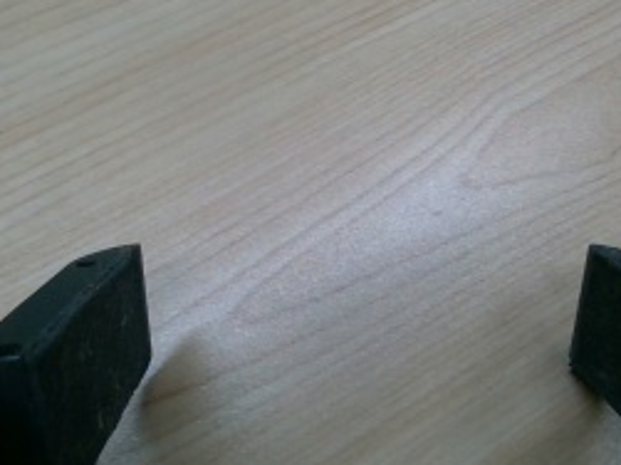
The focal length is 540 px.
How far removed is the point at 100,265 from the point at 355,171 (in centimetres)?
6.4

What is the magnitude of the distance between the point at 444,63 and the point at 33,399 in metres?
0.123

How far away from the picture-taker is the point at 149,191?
0.416 feet

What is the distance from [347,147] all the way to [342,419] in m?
0.064

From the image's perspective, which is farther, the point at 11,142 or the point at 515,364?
the point at 11,142

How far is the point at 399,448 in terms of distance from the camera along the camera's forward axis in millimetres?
96

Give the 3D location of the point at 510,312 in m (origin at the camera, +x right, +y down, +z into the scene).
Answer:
(0.040, 0.016, 0.108)

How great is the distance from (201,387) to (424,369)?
0.043m

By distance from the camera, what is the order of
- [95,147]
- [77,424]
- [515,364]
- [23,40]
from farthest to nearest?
1. [23,40]
2. [95,147]
3. [515,364]
4. [77,424]

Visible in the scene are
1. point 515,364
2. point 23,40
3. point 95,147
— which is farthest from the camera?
point 23,40

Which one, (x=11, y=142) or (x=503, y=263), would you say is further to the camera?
(x=11, y=142)

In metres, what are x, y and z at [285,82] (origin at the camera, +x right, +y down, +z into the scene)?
(-0.007, -0.039, 0.142)

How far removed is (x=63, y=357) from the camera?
0.068m

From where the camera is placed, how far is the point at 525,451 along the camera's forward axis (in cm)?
9.5

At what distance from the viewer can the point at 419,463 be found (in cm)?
9.5

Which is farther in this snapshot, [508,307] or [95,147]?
[95,147]

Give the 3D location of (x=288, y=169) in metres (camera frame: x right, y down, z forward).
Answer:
(-0.005, -0.015, 0.128)

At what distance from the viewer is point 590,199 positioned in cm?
12.0

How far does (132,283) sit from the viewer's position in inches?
3.49

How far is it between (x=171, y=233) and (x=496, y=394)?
7.5 centimetres

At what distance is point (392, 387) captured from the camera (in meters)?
0.102

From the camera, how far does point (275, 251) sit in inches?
4.62

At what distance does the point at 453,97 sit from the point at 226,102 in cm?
5.8
